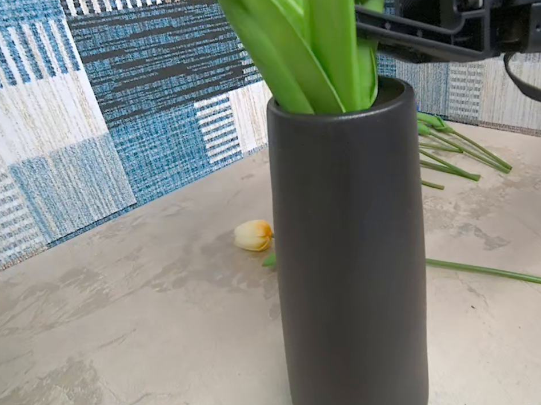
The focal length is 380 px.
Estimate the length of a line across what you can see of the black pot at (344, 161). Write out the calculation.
Real span ≈ 7.8 cm
Opposite edges: (278, 273), (424, 265)
Apparent span = √((424 − 278)² + (273 − 265)²) = 146 px
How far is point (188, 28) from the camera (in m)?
0.616
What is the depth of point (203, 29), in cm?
63.4
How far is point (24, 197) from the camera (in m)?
0.515
